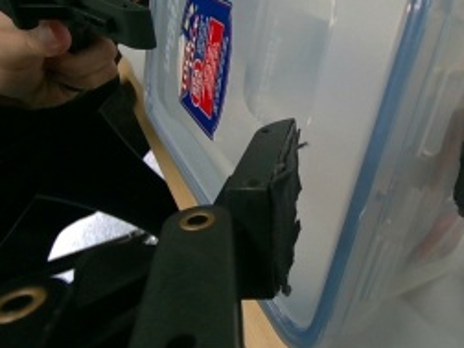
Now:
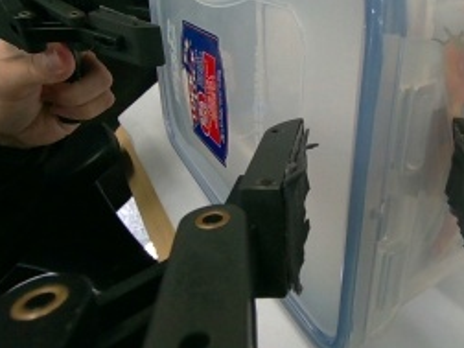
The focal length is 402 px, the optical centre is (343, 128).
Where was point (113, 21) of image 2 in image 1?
moved
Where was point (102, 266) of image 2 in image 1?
[121, 196]
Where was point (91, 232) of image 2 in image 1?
[105, 164]
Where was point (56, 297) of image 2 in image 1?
on the gripper
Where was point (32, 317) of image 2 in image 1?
on the gripper
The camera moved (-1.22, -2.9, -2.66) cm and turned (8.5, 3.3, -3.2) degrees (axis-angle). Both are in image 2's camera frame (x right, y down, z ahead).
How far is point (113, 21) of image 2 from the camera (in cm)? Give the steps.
Same point in image 1: it moved, so can't triangulate
Estimated depth ≈ 22.2 cm
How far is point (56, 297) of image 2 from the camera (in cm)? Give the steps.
Same point in image 1: it moves with the camera, so can't triangulate
Estimated depth ≈ 5.3 cm
